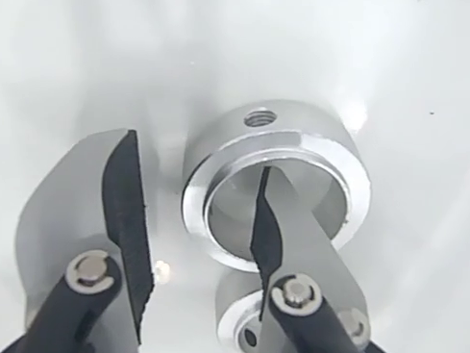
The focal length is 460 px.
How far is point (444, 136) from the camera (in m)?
0.12
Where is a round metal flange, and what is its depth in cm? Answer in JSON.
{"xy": [297, 138], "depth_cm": 11.1}
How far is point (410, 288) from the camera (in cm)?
15.9
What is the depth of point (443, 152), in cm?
12.6
